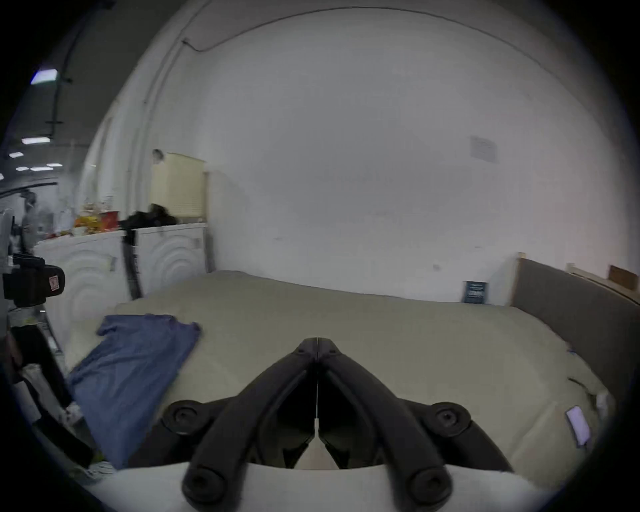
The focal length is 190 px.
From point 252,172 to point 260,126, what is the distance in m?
0.36

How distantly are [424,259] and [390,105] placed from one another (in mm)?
979

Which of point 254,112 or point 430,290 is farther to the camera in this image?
point 254,112

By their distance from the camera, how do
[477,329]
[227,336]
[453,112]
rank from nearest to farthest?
[227,336] < [477,329] < [453,112]

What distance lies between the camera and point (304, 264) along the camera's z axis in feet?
3.90

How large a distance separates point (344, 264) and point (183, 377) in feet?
3.16

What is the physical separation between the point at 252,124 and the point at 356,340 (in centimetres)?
151.6

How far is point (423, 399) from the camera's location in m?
0.32

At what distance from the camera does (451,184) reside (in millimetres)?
884

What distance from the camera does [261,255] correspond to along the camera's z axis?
4.151 feet

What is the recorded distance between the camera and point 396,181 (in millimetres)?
974

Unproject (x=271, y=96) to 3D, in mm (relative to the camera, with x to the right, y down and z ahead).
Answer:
(-365, -1191, 1062)

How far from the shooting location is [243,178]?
122.4 centimetres

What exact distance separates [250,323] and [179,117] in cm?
223.8

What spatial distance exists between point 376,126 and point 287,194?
70.7cm

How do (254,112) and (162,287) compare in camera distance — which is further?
(254,112)

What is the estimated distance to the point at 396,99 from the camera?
872 mm

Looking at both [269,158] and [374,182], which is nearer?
[374,182]

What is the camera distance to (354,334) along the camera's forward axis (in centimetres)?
62.5

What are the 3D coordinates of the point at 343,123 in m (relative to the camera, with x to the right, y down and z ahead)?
(0.145, -0.821, 0.991)

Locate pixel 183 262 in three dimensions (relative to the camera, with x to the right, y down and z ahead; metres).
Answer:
(-0.907, 0.040, 1.048)

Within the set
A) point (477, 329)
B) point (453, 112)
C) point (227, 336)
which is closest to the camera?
point (227, 336)

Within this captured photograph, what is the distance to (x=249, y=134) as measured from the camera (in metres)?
1.16
